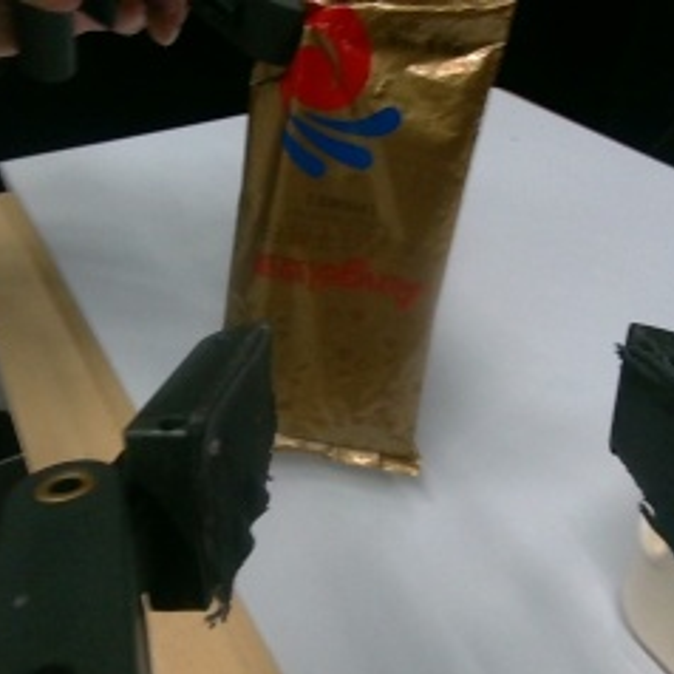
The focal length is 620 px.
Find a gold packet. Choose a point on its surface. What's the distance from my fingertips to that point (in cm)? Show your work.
Where the fingertips would meet: at (432, 375), depth ~ 11.2 cm
Gold packet: at (366, 111), depth ~ 19.8 cm
Ahead = object depth - fingertip depth = 19.8 - 11.2 = 8.6 cm
Right of the fingertips ~ -1.4 cm
Down from the fingertips ~ -8.0 cm
Straight-line distance = sqrt(ahead**2 + right**2 + down**2) = sqrt(8.6**2 + (-1.4)**2 + (-8.0)**2) = 11.8 cm
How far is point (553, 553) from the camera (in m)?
0.26
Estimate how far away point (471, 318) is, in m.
0.38
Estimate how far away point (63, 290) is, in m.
0.41
